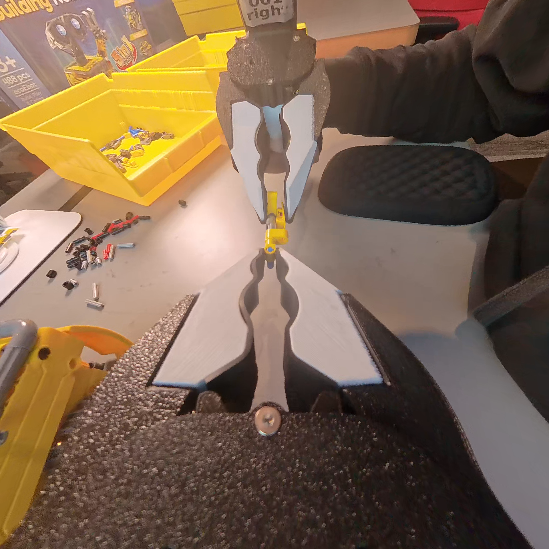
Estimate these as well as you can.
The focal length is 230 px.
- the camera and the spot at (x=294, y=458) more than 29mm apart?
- Yep.
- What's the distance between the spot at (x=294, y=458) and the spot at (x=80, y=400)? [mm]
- 136mm.
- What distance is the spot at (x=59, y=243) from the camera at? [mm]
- 324mm.
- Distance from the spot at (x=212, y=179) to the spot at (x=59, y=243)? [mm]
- 233mm.
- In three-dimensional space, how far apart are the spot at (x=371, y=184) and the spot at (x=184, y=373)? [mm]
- 275mm.
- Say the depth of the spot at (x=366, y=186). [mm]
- 263mm.
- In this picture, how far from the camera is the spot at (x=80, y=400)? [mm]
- 123mm.
